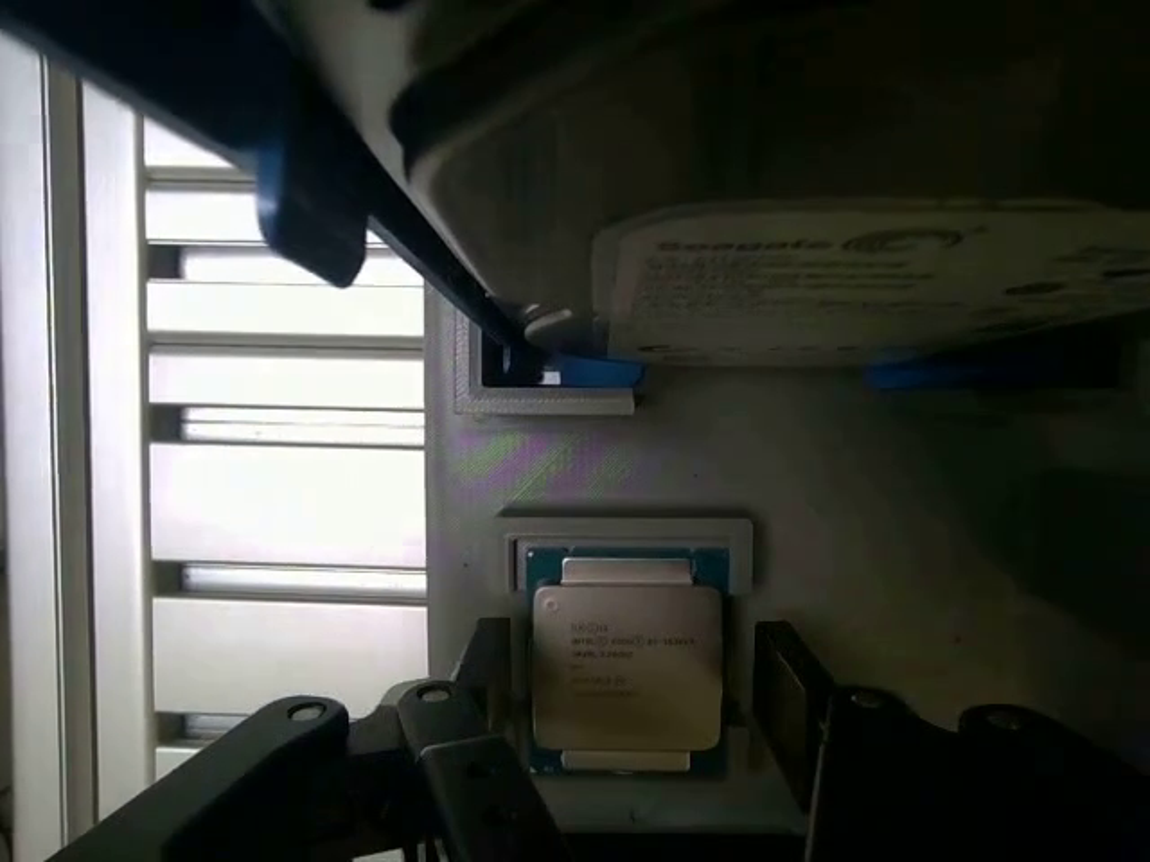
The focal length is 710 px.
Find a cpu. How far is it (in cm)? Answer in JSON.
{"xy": [626, 665], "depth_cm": 15.4}
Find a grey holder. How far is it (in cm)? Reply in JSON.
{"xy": [629, 534], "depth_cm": 15.8}
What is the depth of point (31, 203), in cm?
17.1
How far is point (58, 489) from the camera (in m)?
0.176
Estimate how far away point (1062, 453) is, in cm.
16.1
